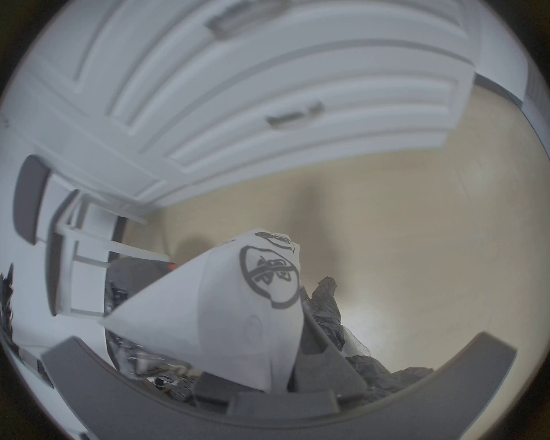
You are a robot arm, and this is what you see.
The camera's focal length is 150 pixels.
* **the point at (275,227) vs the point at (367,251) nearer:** The point at (367,251)
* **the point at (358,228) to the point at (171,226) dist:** 672 millimetres
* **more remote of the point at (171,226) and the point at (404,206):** The point at (171,226)
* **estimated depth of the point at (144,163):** 339 millimetres
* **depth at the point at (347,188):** 330 millimetres
